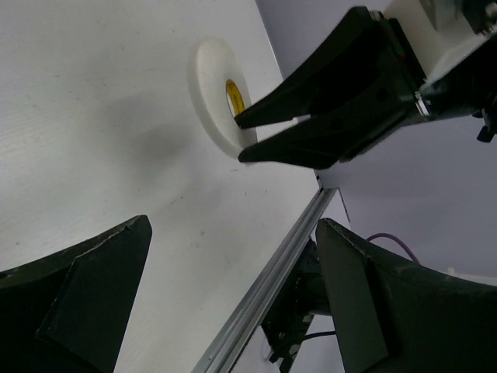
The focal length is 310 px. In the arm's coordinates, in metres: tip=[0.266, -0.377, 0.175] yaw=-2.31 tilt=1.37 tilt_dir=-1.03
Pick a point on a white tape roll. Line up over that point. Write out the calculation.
White tape roll: pixel (214, 71)
Going straight down, the gripper lands at: (75, 247)
Gap right in the picture ≈ 0.016 m
Gap up in the picture ≈ 0.117 m
Picture right, in the arm's axes = (cos(yaw), sin(yaw)) = (cos(-2.31), sin(-2.31)) = (-0.674, -0.739)
Picture up, in the arm's axes = (-sin(yaw), cos(yaw)) = (0.739, -0.674)
Move = gap right * picture right + gap up * picture up = 0.016 * (-0.674, -0.739) + 0.117 * (0.739, -0.674) = (0.076, -0.091) m
New position = tip + move = (0.266, -0.377) + (0.076, -0.091) = (0.342, -0.468) m
Length of the move = sqrt(0.076^2 + (-0.091)^2) = 0.119 m
Already lined up (within 0.02 m)? 0.119 >= 0.02, so no
